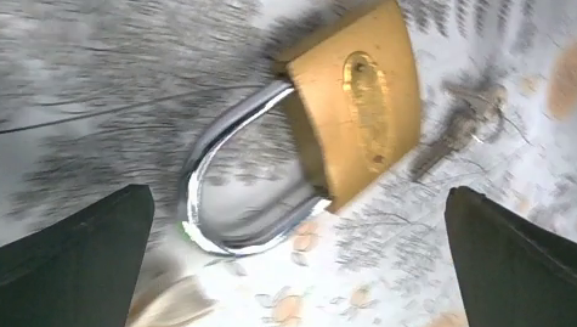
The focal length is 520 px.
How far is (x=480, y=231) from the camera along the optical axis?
0.401 ft

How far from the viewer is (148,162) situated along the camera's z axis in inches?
6.21

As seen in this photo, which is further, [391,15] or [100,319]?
[391,15]

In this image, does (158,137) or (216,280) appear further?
(216,280)

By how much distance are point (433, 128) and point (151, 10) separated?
14.2 centimetres

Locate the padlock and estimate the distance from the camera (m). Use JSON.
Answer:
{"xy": [357, 100], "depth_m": 0.176}

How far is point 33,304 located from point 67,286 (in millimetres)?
12

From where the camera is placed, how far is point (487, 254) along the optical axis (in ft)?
0.386

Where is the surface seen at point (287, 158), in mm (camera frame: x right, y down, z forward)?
(0, -2, 189)

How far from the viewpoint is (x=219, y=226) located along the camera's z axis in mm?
182

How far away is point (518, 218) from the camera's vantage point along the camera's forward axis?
117 millimetres

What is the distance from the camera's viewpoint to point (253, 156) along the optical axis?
0.180 meters

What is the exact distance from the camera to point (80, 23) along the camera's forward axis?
0.437ft

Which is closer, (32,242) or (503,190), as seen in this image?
(32,242)

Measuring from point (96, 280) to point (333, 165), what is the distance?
9.0 centimetres

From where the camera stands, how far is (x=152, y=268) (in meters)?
0.171

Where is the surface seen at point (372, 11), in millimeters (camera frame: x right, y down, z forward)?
(28, -51, 173)

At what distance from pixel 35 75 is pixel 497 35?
202mm
